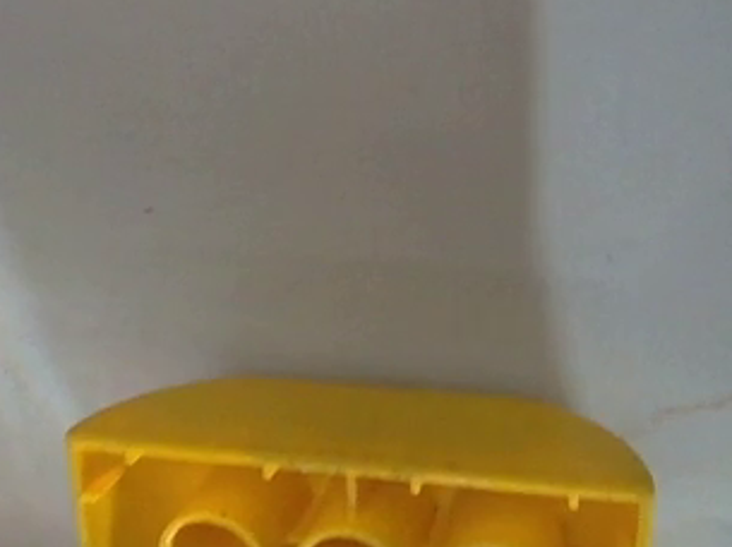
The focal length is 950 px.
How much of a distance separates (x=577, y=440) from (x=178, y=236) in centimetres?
5.5

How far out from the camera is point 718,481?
113mm

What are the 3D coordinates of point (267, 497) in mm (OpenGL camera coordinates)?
(-11, -26, -109)

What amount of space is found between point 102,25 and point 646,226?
0.069 m

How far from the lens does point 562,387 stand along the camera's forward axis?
4.51 inches

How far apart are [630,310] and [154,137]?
6.2 centimetres

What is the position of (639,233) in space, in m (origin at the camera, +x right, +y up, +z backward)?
(0.031, 0.005, -0.107)

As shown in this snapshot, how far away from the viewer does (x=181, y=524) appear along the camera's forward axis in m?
0.108

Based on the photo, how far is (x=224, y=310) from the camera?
123 millimetres

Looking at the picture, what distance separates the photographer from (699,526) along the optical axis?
0.379ft

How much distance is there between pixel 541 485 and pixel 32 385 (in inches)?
2.98

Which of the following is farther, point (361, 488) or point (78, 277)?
point (78, 277)

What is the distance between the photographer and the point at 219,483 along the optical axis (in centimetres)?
11.0

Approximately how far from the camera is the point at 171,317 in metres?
0.125

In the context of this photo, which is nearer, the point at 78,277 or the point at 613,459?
the point at 613,459

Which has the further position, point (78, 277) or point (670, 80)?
point (78, 277)

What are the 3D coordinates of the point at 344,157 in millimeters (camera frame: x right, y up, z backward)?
(-2, 14, -113)

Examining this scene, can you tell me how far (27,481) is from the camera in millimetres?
139

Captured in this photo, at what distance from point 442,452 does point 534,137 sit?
37mm

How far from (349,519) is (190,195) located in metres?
0.045

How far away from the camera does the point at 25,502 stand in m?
0.140
